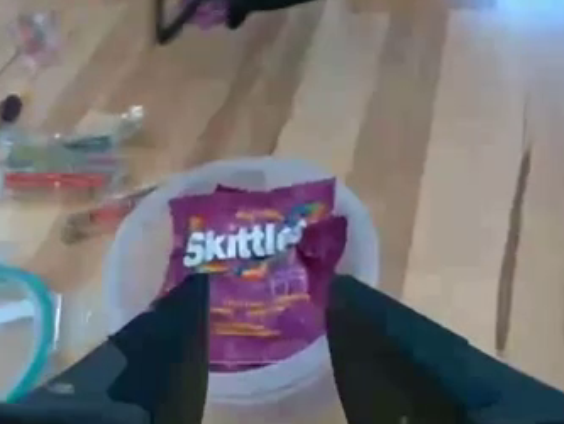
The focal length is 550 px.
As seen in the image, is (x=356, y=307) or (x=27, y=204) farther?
(x=27, y=204)

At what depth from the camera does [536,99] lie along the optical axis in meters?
0.381

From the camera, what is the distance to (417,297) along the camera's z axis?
0.295 metres

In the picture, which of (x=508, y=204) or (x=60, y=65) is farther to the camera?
(x=60, y=65)

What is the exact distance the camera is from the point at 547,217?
31.7 cm

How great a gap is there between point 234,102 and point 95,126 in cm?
11.4

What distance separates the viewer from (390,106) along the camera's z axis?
1.301 feet

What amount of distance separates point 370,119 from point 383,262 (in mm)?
120

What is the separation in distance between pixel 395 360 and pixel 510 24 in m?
0.428

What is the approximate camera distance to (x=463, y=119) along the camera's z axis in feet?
1.238

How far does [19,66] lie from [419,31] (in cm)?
36.7

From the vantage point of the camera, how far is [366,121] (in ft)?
1.276

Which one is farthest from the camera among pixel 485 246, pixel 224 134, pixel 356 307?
pixel 224 134

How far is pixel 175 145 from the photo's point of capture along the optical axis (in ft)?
1.316

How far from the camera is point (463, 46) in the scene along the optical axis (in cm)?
43.0

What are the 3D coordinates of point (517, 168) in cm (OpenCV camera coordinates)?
(13.8, -2.6, 34.3)

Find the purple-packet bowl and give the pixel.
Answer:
[244,284]

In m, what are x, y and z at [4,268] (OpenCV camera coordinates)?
(-0.175, 0.036, 0.327)
